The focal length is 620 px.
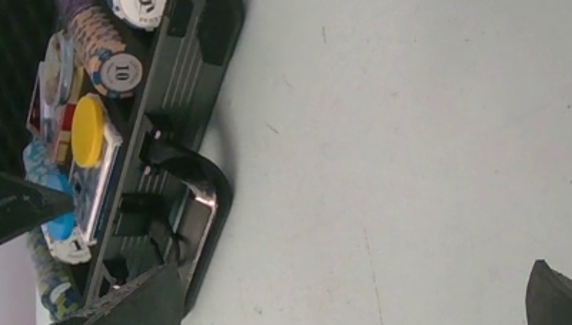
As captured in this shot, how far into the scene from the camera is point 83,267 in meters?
0.52

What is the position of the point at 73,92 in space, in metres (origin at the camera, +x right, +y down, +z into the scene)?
(-0.162, -0.053, 0.505)

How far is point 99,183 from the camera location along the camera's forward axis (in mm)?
444

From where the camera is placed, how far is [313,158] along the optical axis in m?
0.34

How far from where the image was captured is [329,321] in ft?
1.03

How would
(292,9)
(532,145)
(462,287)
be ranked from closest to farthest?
(532,145) < (462,287) < (292,9)

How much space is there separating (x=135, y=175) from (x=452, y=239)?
0.24 meters

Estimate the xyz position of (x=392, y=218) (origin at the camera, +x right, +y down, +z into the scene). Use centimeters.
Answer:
(4.9, 2.6, 28.1)

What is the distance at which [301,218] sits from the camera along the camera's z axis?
1.118 ft

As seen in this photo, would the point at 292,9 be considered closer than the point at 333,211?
No

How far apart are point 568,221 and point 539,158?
26 millimetres

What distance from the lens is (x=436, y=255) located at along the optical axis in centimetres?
25.6

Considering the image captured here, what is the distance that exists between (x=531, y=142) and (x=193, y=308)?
11.55 inches

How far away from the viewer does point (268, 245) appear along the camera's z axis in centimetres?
36.7

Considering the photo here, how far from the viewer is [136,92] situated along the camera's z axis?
41.2 cm

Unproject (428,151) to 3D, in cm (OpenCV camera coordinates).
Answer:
(6.2, -0.5, 26.5)

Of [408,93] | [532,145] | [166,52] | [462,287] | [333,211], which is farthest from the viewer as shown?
[166,52]

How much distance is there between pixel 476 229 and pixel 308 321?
0.411 ft

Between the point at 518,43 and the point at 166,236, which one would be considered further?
the point at 166,236

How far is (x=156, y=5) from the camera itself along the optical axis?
0.42 metres

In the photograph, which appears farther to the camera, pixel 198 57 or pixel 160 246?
pixel 160 246

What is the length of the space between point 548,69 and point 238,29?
0.752 ft

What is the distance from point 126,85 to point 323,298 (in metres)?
0.22
